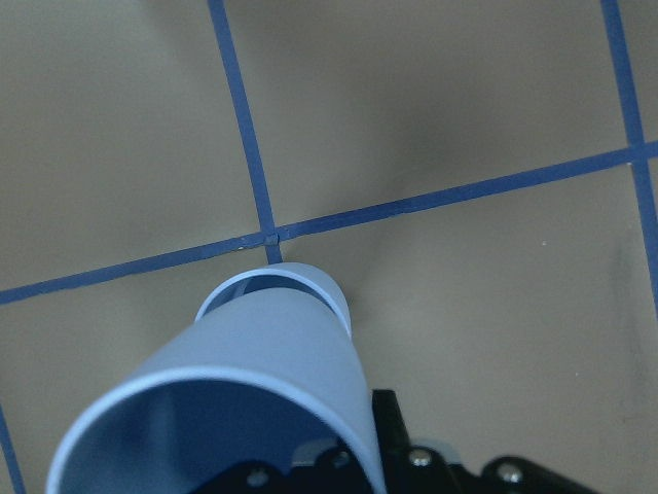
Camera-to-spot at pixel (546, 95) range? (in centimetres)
Approx. 30.0 centimetres

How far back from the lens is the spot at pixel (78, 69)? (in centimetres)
Approx. 32.9 centimetres

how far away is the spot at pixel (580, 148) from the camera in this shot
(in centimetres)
Approx. 30.1 centimetres

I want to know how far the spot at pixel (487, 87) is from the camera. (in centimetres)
Approx. 30.4 centimetres

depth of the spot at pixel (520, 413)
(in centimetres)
Approx. 32.0 centimetres

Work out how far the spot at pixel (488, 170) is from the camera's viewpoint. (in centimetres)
Approx. 30.8 centimetres

